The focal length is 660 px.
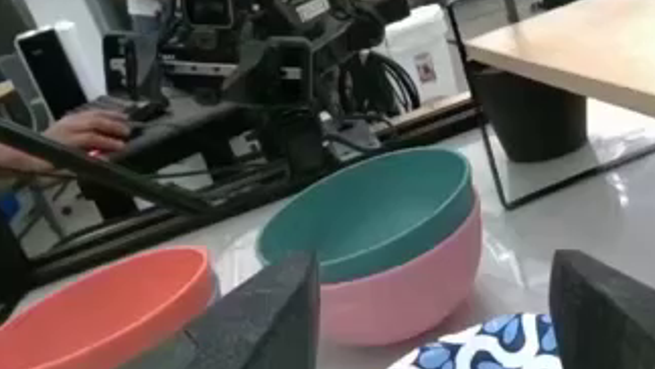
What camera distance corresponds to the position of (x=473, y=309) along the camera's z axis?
1.371 feet

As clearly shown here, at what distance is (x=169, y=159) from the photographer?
1.132m

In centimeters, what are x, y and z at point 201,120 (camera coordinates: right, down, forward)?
(-20.7, -10.7, 110.4)

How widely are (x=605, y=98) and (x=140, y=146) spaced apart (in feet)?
3.039

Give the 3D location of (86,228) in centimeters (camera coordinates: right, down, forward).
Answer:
(-32.4, 5.8, 91.0)

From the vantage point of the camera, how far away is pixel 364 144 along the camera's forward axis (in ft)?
2.646

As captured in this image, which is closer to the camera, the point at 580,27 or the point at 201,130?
the point at 580,27

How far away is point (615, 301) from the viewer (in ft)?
0.263

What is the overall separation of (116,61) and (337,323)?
0.378 meters

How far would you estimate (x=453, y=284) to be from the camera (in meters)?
0.392

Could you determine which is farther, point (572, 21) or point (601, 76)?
point (572, 21)

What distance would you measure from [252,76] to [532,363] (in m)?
0.357

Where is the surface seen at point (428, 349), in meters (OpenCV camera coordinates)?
(0.052, 0.084, 0.335)

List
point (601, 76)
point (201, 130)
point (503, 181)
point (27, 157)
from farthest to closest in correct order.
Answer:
point (201, 130) → point (27, 157) → point (503, 181) → point (601, 76)

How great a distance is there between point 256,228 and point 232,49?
0.209 metres

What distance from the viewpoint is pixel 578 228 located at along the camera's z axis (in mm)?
465

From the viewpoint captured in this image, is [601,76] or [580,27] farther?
[580,27]

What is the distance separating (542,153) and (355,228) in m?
0.215

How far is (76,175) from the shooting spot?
79.1cm

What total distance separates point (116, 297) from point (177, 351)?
448 millimetres

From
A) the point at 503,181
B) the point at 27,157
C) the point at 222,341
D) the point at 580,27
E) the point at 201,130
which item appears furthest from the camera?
the point at 201,130

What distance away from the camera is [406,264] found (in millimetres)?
372

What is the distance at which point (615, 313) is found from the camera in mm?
79
